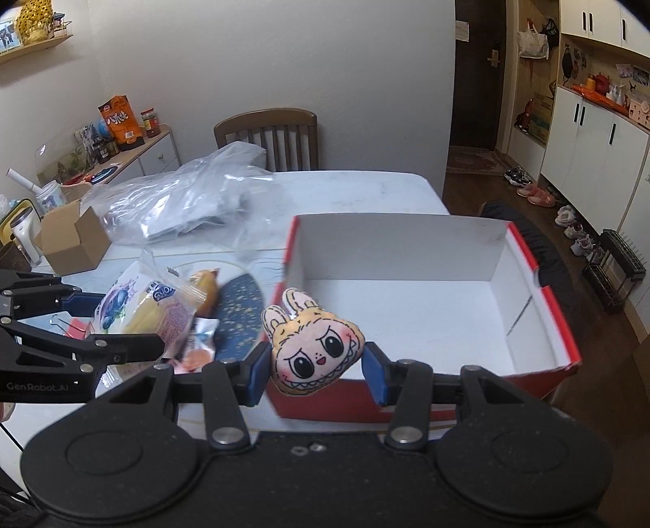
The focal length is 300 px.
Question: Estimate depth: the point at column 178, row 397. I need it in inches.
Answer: about 3.3 in

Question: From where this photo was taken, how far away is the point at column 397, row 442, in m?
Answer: about 0.055 m

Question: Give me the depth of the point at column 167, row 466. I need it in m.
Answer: about 0.042 m

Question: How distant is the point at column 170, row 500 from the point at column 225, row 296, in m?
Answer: about 0.371 m

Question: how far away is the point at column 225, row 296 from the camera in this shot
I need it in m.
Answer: about 0.389 m

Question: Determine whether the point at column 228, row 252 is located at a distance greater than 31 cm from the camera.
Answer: yes

